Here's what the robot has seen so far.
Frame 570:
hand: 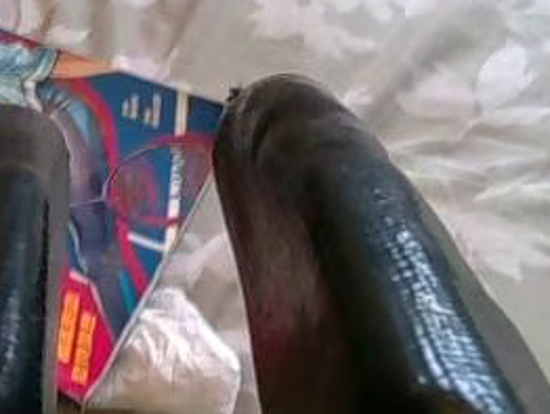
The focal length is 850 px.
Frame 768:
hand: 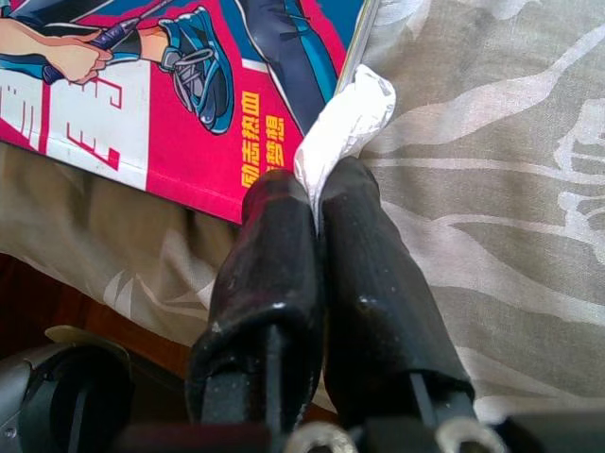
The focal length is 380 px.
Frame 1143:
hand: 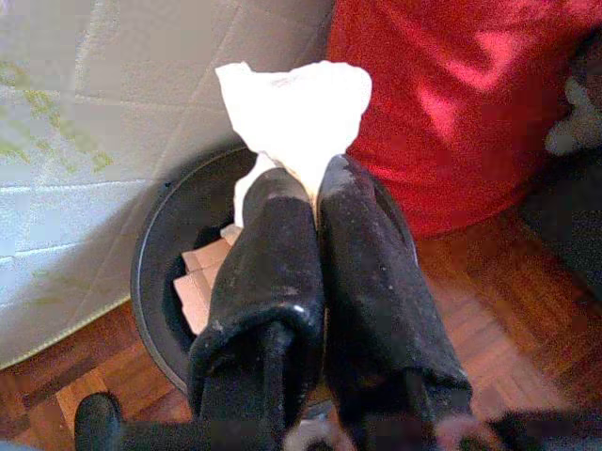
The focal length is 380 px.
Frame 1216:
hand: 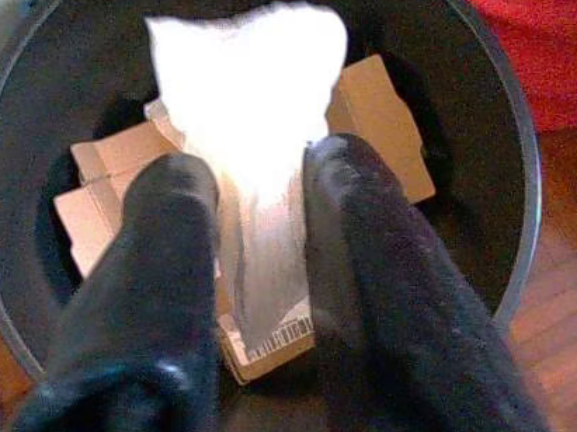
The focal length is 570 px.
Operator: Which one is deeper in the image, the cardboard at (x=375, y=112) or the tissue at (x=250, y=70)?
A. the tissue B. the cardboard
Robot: B. the cardboard
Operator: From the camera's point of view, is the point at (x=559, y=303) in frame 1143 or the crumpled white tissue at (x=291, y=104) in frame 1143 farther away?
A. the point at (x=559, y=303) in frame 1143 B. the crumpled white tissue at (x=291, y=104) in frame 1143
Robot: A. the point at (x=559, y=303) in frame 1143
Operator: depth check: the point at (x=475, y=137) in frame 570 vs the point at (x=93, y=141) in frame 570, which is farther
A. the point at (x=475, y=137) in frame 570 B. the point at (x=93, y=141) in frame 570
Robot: A. the point at (x=475, y=137) in frame 570
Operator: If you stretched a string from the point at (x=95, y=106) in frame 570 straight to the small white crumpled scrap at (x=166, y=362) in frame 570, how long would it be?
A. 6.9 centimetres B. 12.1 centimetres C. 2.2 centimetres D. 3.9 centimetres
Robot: B. 12.1 centimetres
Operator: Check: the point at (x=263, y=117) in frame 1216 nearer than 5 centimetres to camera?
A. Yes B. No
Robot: B. No
